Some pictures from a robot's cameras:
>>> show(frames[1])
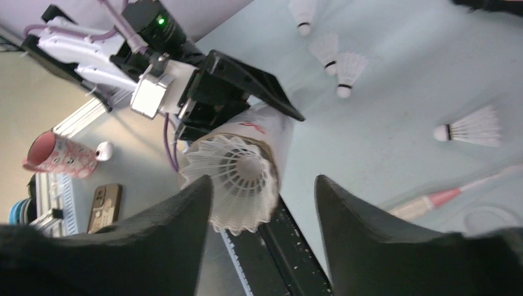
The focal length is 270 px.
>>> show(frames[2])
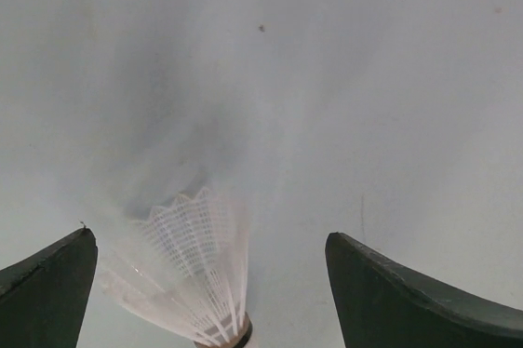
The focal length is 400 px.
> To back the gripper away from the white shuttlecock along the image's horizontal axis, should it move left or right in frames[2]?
right
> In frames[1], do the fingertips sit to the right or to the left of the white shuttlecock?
left
